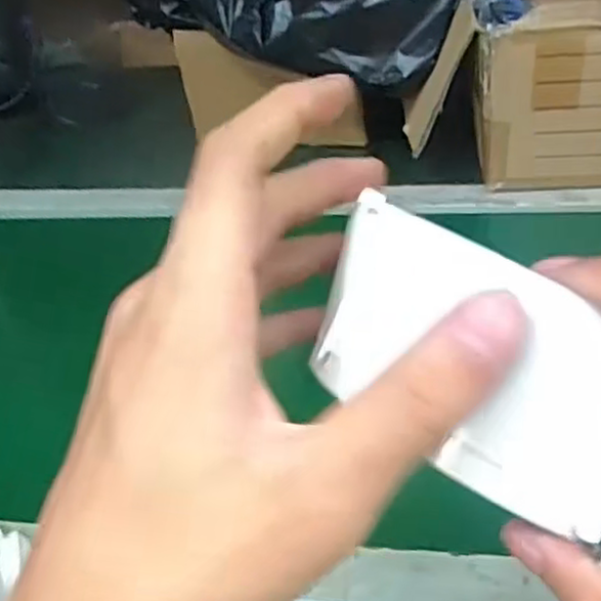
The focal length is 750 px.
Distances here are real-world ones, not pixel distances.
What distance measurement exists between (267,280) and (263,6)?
0.55 m

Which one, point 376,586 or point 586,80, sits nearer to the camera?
point 376,586

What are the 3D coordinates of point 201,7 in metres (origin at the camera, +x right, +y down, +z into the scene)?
(-0.097, -0.288, 0.736)

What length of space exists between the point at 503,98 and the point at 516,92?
0.044 ft

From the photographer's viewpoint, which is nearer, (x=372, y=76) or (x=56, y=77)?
(x=372, y=76)

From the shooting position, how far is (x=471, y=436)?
6.68 inches

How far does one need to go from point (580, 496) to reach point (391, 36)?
2.123ft

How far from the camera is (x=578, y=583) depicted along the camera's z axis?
0.16 metres

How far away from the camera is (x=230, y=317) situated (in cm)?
16.9

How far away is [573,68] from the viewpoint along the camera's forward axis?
2.139 feet

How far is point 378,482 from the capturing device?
15.2cm

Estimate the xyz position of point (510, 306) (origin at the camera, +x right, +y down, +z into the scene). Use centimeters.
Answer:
(4.3, 0.1, 15.1)

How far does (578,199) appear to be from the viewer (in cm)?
70.7

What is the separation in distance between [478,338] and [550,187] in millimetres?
618

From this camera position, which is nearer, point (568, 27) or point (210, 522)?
point (210, 522)

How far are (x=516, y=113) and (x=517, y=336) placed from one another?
58.4 centimetres

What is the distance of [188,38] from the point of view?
848 millimetres

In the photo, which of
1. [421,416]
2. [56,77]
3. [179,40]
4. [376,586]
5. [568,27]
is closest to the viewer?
[421,416]

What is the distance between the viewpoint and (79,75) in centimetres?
116.9

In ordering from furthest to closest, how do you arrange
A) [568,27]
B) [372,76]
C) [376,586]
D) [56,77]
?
1. [56,77]
2. [372,76]
3. [568,27]
4. [376,586]

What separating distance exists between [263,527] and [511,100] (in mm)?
610

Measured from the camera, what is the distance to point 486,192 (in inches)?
28.55

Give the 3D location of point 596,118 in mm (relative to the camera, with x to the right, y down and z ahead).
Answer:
(277, -170, 675)
